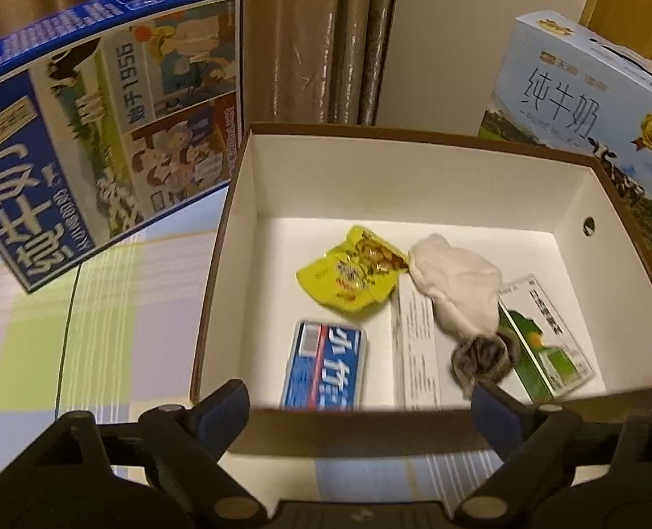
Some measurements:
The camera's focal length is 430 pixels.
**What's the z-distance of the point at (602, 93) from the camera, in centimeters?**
Approximately 36.1 centimeters.

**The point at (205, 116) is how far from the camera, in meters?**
Approximately 0.383 meters.

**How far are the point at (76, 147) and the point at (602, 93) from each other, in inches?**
Approximately 20.3 inches.

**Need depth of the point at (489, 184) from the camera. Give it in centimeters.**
Approximately 39.6 centimeters.

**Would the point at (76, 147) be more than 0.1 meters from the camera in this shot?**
Yep.

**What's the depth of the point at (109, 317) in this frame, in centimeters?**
Approximately 35.6 centimeters.

